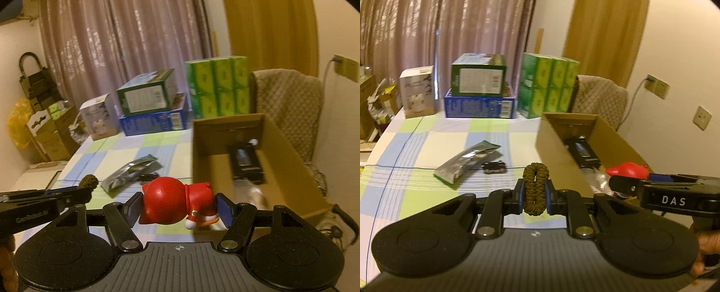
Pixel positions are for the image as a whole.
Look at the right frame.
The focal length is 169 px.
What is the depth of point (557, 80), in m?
0.678
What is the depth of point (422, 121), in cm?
54.9
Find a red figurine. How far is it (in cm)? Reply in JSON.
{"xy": [629, 170], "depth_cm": 17.2}
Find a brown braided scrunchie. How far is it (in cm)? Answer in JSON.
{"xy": [535, 189], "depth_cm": 12.9}
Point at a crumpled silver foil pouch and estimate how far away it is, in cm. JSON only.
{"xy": [466, 163], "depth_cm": 38.6}
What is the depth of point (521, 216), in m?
0.350
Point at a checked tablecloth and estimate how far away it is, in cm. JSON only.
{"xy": [427, 144], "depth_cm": 46.6}
